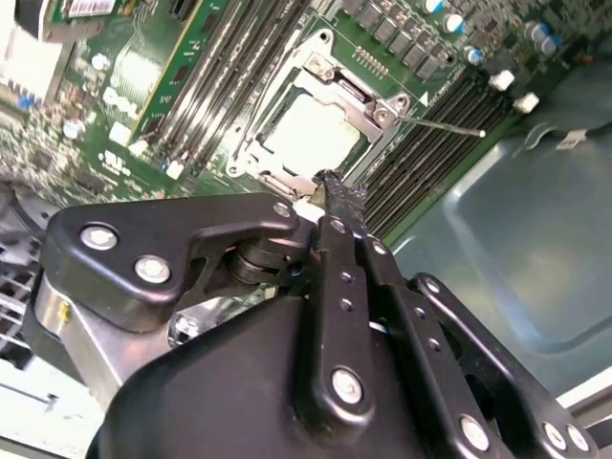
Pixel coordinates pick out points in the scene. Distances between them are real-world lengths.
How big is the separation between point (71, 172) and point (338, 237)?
0.692 feet

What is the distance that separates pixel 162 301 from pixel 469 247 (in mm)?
180

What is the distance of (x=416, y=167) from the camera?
23.6cm

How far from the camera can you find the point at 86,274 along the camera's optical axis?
65 millimetres

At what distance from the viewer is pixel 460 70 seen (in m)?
0.207

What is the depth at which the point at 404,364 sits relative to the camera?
0.081 meters

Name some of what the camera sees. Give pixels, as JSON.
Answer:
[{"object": "thin wire locking lever", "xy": [445, 125]}]

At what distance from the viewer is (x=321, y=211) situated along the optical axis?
140 millimetres

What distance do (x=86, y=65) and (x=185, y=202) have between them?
0.169 meters

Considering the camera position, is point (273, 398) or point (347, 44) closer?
point (273, 398)

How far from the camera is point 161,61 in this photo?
20.7 cm

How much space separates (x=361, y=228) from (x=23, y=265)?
0.266 meters

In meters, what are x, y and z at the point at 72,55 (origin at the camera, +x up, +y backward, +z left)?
(0.094, -0.206, 0.128)

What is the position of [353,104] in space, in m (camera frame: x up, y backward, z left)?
(0.068, -0.211, -0.027)

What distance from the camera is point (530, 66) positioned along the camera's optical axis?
0.205m

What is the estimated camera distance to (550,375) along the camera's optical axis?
133 mm

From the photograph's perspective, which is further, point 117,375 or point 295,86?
point 295,86

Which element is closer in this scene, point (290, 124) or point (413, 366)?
point (413, 366)
